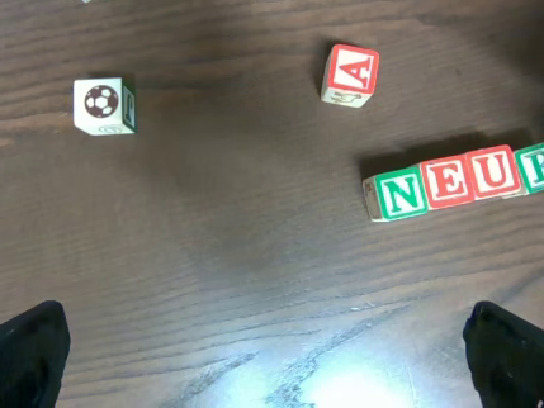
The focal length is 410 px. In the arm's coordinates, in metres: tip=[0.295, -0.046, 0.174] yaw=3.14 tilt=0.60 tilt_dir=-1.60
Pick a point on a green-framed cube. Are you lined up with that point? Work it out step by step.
Green-framed cube: at (540, 160)
Where the gripper would land if lowered vertically: (254, 272)
Error right in the image ≈ 0.178 m
Error up in the image ≈ 0.072 m
Image right, in the arm's axes = (cos(yaw), sin(yaw)) = (cos(3.14), sin(3.14)) = (-1.000, 0.002)
Image up, in the arm's axes = (-sin(yaw), cos(yaw)) = (-0.002, -1.000)
Move = error right × image right + error up × image up = 0.178 × (-1.000, 0.002) + 0.072 × (-0.002, -1.000) = (-0.178, -0.072) m
Target = tip + move = (0.295, -0.046) + (-0.178, -0.072) = (0.117, -0.118) m
Length of the move = √((-0.178)² + (-0.072)²) = 0.192 m
Lined up (within 0.02 m)? 0.192 ≥ 0.02, so no
